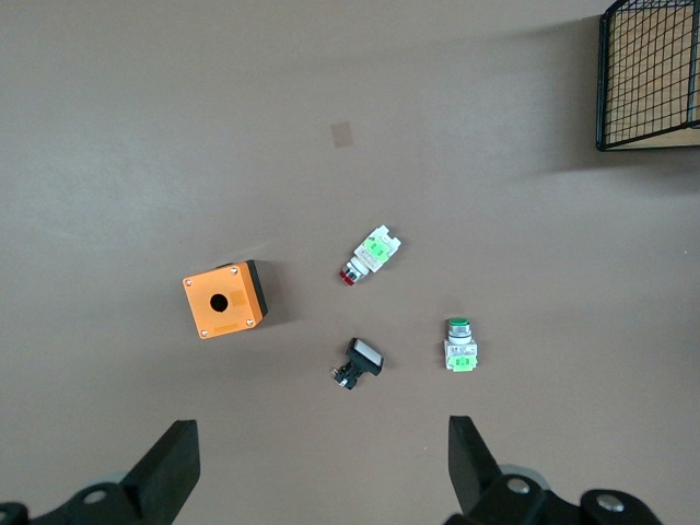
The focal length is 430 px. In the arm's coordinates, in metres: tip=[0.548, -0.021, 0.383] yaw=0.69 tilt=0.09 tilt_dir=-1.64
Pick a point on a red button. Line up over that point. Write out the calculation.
Red button: at (369, 255)
Going straight down, the gripper lands at: (362, 272)
Error right in the picture ≈ 0.008 m
Error up in the picture ≈ 0.022 m
Picture right, in the arm's axes = (cos(yaw), sin(yaw)) = (cos(0.69), sin(0.69)) = (0.771, 0.637)
Picture up, in the arm's axes = (-sin(yaw), cos(yaw)) = (-0.637, 0.771)
Move = error right × picture right + error up × picture up = 0.008 × (0.771, 0.637) + 0.022 × (-0.637, 0.771) = (-0.008, 0.022) m
Target = tip + move = (0.548, -0.021) + (-0.008, 0.022) = (0.540, 0.001) m
Length of the move = √((-0.008)² + 0.022²) = 0.023 m
Lined up before moving (within 0.02 m)? 0.023 ≥ 0.02, so no
